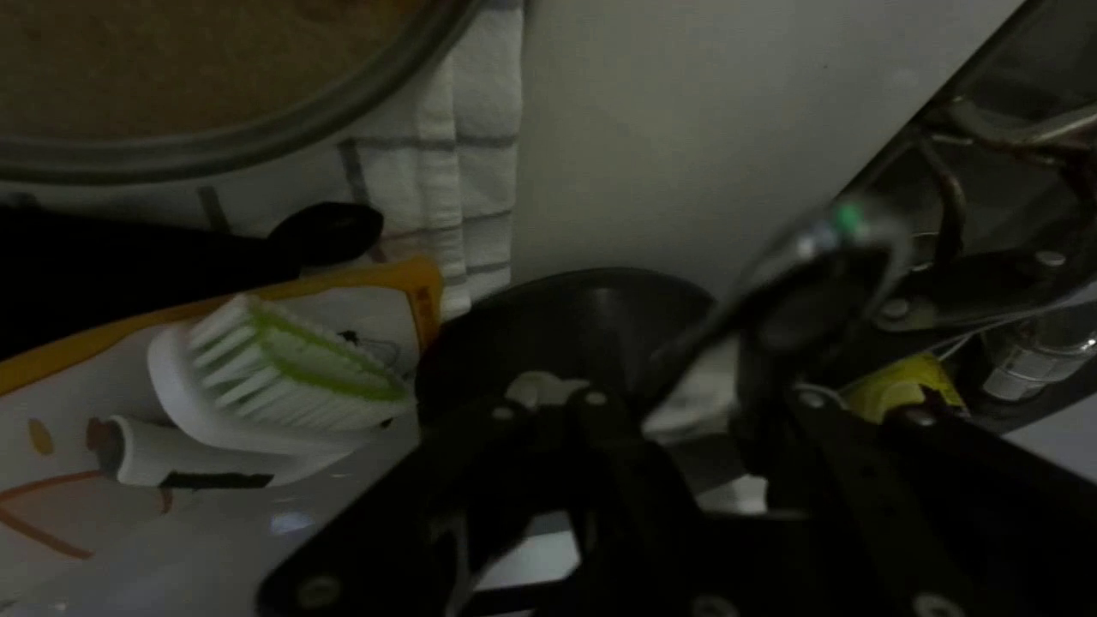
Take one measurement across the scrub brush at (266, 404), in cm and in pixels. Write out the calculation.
Actual size: about 3.9 cm
Opposite edges: (245, 450), (307, 322)
Apparent size = sqrt((307 - 245)^2 + (450 - 322)^2) = 142 px
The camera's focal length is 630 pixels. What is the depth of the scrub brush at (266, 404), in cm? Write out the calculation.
Depth = focal length * actual size / apparent size = 630 * 3.9 / 142 = 17.3 cm
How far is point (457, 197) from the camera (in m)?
0.176
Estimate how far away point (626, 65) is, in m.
0.202
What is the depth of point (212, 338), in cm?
16.3
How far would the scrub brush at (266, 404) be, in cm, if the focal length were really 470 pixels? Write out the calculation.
Depth = focal length * actual size / apparent size = 470 * 3.9 / 142 = 12.9 cm
